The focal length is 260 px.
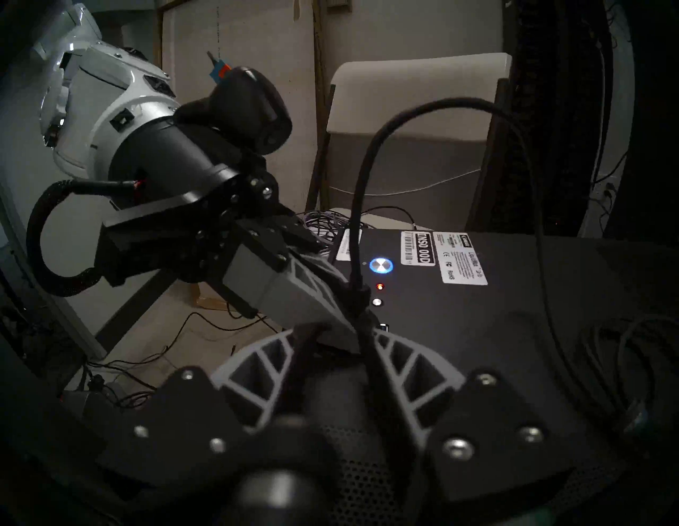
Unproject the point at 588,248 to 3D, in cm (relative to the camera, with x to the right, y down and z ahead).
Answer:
(21.8, -0.7, 18.7)

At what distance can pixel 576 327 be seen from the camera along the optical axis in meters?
0.128

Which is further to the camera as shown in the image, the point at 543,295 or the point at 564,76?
the point at 564,76

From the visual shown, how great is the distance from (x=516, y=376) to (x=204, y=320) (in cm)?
115.9

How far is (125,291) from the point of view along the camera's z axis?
101.4cm

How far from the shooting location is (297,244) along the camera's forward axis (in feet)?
0.522

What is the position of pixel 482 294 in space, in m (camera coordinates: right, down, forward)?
(0.095, 0.024, 0.160)

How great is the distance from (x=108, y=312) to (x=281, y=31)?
4.045 feet

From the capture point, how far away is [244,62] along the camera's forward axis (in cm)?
76.9

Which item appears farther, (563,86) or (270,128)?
(563,86)

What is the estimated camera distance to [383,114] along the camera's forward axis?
0.669m

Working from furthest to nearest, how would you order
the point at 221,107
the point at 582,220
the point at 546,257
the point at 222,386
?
the point at 582,220
the point at 546,257
the point at 221,107
the point at 222,386

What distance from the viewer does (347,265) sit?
0.197 m

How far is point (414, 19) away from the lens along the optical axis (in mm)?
705

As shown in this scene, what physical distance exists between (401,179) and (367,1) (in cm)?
63.0

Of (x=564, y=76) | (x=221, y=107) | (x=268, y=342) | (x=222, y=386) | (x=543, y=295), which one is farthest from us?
(x=564, y=76)

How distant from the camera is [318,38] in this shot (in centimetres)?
71.0

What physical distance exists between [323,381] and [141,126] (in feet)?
0.546

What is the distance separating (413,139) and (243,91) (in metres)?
0.648

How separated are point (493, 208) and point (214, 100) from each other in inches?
39.26

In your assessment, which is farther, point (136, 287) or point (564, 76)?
point (136, 287)

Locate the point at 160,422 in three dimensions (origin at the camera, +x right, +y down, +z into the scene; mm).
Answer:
(-43, 41, 54)

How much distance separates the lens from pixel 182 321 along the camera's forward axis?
1048 mm
